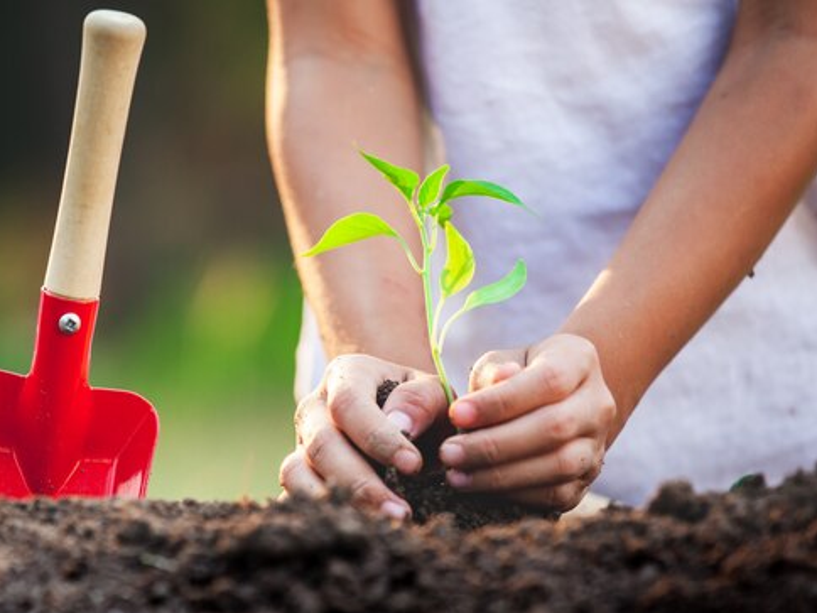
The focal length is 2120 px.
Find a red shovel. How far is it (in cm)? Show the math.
Location: (58, 389)
Endpoints: (27, 493), (125, 14)
Apparent size = √((125 − 27)² + (493 − 14)²) = 489 px
Physical size ≈ 19.5 cm
Distance from the camera = focal length × physical size ÷ apparent size = 2120 × 19.5 ÷ 489 = 84.5 cm
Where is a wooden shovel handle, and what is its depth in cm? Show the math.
Location: (93, 152)
Endpoints: (70, 298), (117, 14)
Apparent size = √((117 − 70)² + (298 − 14)²) = 288 px
Physical size ≈ 10.6 cm
Distance from the camera = focal length × physical size ÷ apparent size = 2120 × 10.6 ÷ 288 = 78.0 cm
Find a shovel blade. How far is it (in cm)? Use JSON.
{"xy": [41, 444], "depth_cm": 85.4}
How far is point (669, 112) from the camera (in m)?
0.907
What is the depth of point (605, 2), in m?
0.910
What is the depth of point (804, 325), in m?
0.929
